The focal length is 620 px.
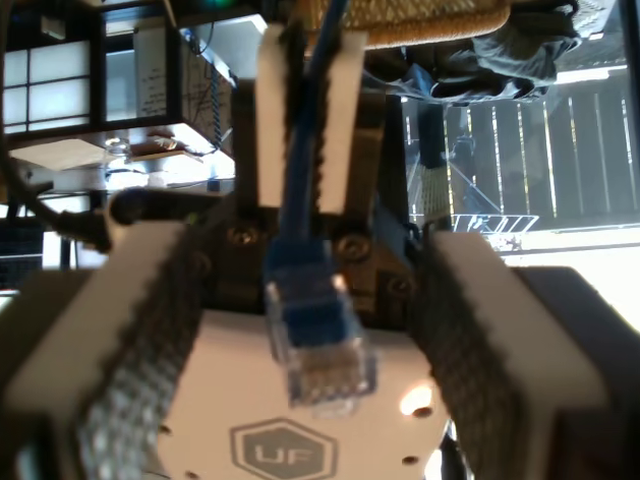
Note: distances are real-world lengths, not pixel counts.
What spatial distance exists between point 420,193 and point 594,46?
3.142 feet

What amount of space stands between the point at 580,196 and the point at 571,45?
3.559ft

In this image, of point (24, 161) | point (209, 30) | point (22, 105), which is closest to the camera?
point (209, 30)

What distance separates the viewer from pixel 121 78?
8.976 feet

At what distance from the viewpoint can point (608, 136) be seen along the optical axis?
9.194ft

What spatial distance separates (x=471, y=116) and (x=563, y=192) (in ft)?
1.809

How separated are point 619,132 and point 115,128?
86.09 inches

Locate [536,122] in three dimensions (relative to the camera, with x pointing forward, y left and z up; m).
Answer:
(2.875, -0.996, 0.540)

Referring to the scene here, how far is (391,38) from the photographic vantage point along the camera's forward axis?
1.298m

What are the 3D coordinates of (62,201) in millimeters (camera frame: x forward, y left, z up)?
(2442, 1008, 149)

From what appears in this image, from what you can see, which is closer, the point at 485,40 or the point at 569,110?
the point at 485,40

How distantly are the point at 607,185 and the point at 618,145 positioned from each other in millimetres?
179

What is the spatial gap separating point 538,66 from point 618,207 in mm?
1207

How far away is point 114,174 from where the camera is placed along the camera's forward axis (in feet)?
6.805

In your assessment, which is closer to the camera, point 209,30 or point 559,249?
point 209,30

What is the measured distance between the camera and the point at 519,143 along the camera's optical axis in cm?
289.8

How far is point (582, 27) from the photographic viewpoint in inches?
81.13

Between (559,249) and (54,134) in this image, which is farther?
(559,249)

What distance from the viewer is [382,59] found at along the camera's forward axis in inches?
74.92

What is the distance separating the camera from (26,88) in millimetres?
2579

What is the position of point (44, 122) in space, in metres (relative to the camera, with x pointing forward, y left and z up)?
(2.534, 1.118, 0.476)

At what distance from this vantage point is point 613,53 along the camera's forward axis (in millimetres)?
2727

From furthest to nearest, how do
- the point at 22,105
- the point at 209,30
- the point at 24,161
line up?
1. the point at 22,105
2. the point at 24,161
3. the point at 209,30
